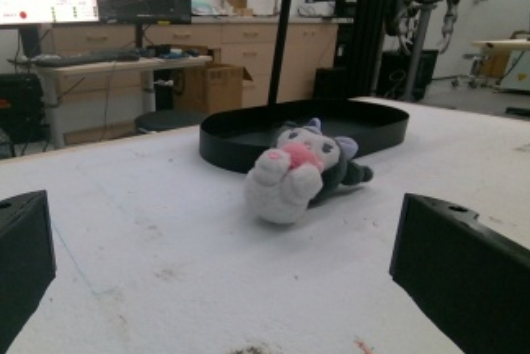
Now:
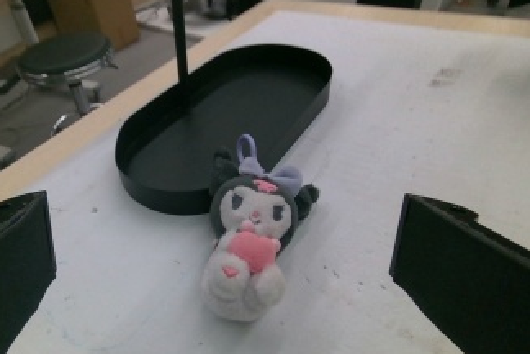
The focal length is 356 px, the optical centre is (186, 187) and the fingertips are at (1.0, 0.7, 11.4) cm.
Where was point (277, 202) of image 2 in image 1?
[328, 142]
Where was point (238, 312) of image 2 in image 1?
[273, 200]
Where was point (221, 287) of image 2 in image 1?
[263, 166]
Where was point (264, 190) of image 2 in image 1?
[318, 135]
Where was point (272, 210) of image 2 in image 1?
[322, 145]
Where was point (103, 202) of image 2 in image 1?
[180, 157]
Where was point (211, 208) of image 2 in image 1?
[271, 144]
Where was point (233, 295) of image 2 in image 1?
[272, 176]
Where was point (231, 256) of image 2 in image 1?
[277, 150]
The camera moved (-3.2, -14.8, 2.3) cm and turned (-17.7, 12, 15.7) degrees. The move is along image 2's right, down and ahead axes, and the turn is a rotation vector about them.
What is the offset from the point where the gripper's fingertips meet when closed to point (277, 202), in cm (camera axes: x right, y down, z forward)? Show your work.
Match in image 1: (328, 142)
Lens distortion: small
Corrected for the turn = (328, 142) rotated by (17.7, -12, -15.7) degrees = (224, -1)
Shift in y = -1 - 202 = -203 px
Pixels from centre = -1 - 187 = -188 px
Depth = (focal length · move down - pixels from centre · move ahead) / shift = (356 · (-14.8) - (-188) · 2.3) / (-203) = (-5268.8 - (-432.4)) / (-203) = -4836.4 / (-203) = 23.8 cm
Right of the camera = (x - centre x) · depth / focal length = (277 - 186) · 23.8 / 356 = 6.1 cm
Down from the camera = (y - centre y) · depth / focal length = (202 - 187) · 23.8 / 356 = 1.0 cm
Offset = (right, down, depth) - fingertips = (6.1, 1.0, 23.8) - (1.0, 0.7, 11.4) = (5.1, 0.3, 12.4) cm
Would the fingertips close on that exact spot? no
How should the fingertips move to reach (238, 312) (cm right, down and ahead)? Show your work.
Match in image 1: (273, 200)
Lens distortion: small
Corrected for the turn = (273, 200) rotated by (17.7, -12, -15.7) degrees = (184, 75)
Shift in y = 75 - 312 = -237 px
Pixels from centre = 75 - 187 = -112 px
Depth = (focal length · move down - pixels from centre · move ahead) / shift = (356 · (-14.8) - (-112) · 2.3) / (-237) = (-5268.8 - (-257.6)) / (-237) = -5011.2 / (-237) = 21.1 cm
Right of the camera = (x - centre x) · depth / focal length = (238 - 186) · 21.1 / 356 = 3.1 cm
Down from the camera = (y - centre y) · depth / focal length = (312 - 187) · 21.1 / 356 = 7.4 cm
Offset = (right, down, depth) - fingertips = (3.1, 7.4, 21.1) - (1.0, 0.7, 11.4) = (2.1, 6.7, 9.7) cm
Would the fingertips close on that exact spot? no
